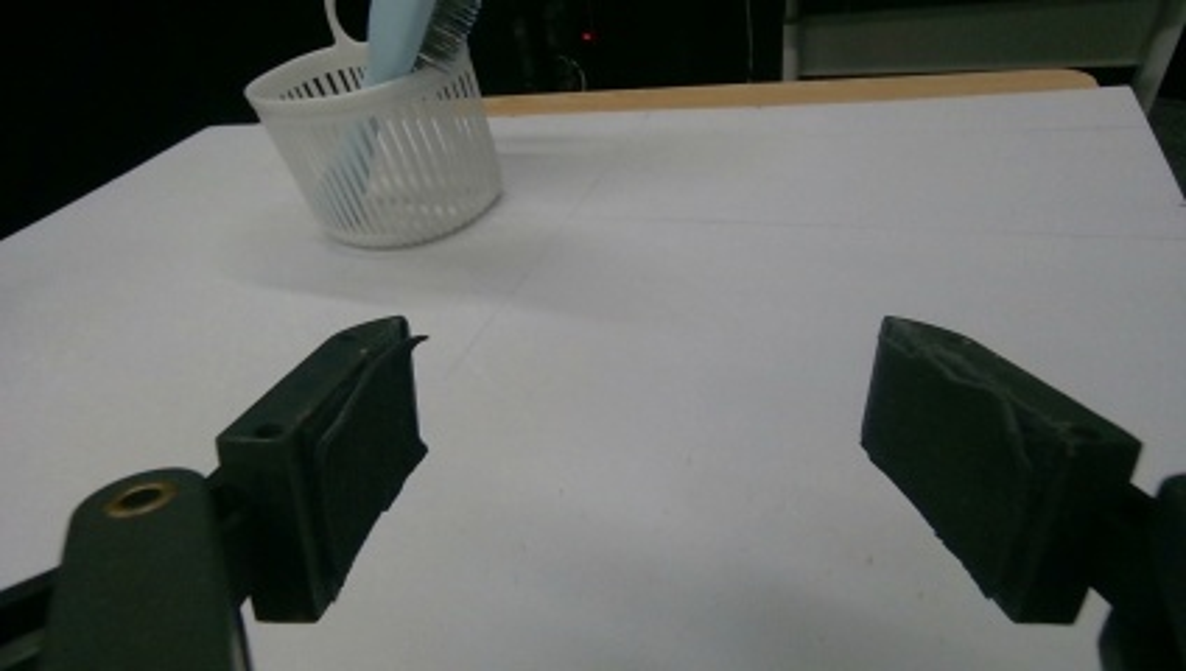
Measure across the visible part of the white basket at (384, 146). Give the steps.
True span ≈ 11.6 cm
Edges: (293, 171), (470, 70)
Apparent span = √((470 − 293)² + (171 − 70)²) = 204 px
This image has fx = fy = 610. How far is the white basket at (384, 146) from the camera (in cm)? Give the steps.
Depth = focal length × true span ÷ apparent span = 610 × 11.6 ÷ 204 = 34.7 cm
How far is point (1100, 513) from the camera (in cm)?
6.5
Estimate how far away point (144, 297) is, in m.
0.383
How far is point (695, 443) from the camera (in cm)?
21.4
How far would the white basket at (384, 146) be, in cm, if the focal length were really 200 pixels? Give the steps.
Depth = focal length × true span ÷ apparent span = 200 × 11.6 ÷ 204 = 11.4 cm
